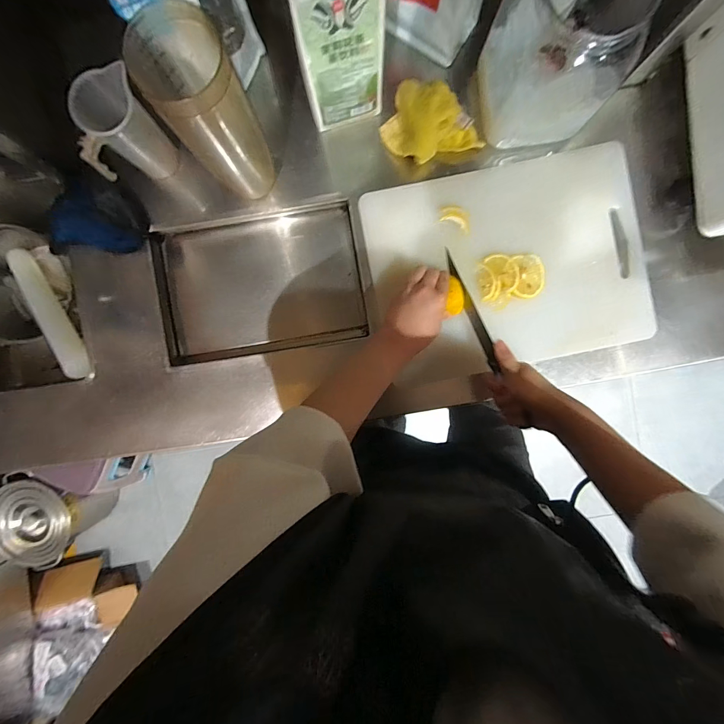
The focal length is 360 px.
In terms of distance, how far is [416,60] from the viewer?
55.5cm

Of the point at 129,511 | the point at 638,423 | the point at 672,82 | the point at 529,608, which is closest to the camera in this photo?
the point at 529,608

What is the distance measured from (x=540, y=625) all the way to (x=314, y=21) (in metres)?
0.53

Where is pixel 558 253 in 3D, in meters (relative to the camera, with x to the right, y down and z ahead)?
(0.285, -0.158, 0.518)

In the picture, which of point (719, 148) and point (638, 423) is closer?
point (719, 148)

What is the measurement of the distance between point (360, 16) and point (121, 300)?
1.653 ft

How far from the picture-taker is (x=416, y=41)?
1.708ft

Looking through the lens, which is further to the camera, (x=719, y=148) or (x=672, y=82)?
(x=672, y=82)

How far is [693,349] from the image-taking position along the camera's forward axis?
532 mm

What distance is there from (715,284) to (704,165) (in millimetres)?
172

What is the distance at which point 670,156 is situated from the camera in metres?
0.52

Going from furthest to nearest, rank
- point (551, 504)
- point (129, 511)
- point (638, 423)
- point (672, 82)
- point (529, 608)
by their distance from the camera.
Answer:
point (129, 511) → point (638, 423) → point (672, 82) → point (551, 504) → point (529, 608)

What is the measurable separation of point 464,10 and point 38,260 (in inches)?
35.59

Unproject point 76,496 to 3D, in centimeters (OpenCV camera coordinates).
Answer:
(-101.5, 47.8, 126.5)

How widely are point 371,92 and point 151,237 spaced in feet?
1.27

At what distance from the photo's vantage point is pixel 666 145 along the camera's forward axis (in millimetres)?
523

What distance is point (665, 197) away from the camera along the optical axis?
53.9 centimetres

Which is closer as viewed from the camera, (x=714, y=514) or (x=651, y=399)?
(x=714, y=514)

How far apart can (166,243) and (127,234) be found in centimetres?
5.2

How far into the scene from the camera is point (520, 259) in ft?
1.65

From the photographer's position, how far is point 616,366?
52.9 cm

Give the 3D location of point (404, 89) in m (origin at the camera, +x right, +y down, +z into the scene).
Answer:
(0.059, -0.379, 0.494)

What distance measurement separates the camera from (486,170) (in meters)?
0.50
